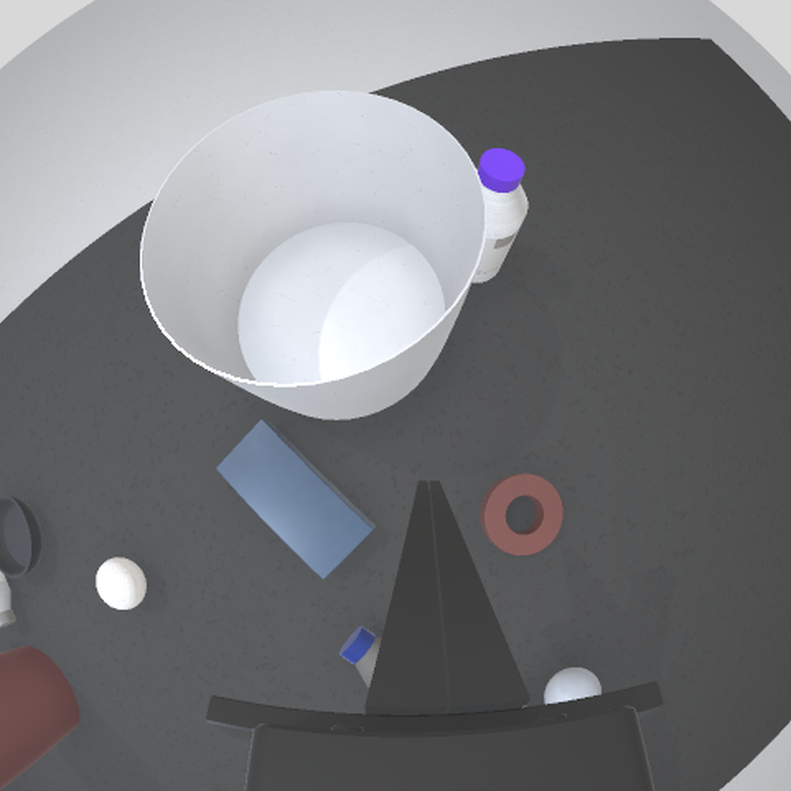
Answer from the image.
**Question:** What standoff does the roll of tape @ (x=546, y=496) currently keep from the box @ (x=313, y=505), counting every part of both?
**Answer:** 8.5 centimeters.

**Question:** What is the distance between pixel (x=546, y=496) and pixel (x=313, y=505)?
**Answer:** 18.1 centimeters.

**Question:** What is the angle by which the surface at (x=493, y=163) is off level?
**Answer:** 1 degree.

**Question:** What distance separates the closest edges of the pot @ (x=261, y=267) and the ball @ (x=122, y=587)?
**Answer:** 19.5 centimeters.

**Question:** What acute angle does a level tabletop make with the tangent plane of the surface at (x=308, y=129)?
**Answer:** 90 degrees.

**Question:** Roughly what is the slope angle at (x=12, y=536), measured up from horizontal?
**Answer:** 2 degrees.

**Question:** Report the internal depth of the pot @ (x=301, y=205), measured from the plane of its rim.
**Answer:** 15.7 centimeters.

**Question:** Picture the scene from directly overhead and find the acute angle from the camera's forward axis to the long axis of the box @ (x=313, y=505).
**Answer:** 45 degrees.

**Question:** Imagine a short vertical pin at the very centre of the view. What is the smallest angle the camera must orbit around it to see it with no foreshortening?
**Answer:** 80 degrees.

